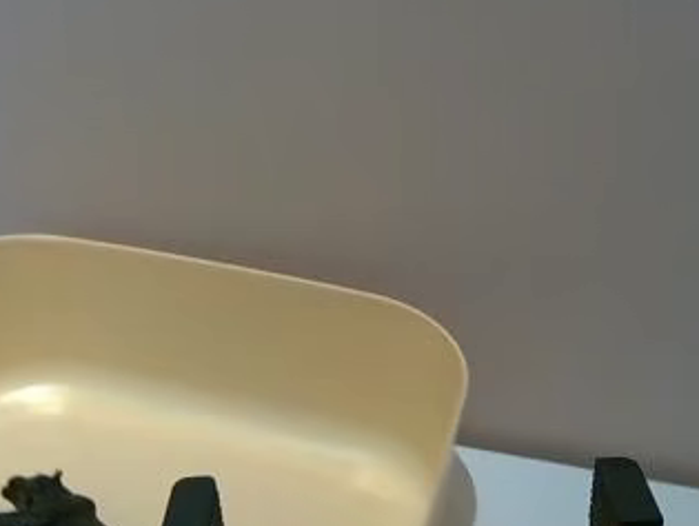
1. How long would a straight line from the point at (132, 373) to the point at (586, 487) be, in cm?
~21.5 cm
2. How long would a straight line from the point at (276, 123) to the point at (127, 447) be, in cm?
~16.4 cm
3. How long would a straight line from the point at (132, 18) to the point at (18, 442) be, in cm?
~19.7 cm
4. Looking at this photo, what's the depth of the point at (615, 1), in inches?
~10.9 in
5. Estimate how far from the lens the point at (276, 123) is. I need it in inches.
~13.3 in
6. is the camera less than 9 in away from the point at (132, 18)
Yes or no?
no
